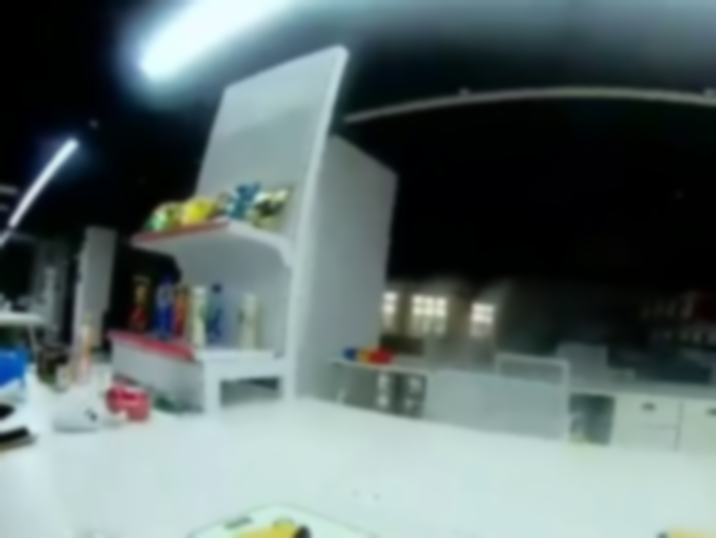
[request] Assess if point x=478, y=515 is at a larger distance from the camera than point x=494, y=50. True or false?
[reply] false
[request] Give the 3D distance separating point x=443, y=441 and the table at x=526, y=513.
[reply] ~0.44 meters
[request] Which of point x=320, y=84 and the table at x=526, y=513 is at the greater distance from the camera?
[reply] point x=320, y=84
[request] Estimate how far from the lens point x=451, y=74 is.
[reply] ~2.79 meters
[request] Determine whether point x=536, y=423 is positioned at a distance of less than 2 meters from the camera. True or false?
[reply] true
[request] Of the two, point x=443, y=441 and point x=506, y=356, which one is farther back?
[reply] point x=506, y=356
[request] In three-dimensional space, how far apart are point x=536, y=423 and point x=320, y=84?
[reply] ~1.41 meters
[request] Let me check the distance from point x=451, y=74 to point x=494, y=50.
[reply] ~0.41 meters
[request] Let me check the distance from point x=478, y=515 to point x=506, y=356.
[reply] ~1.80 meters
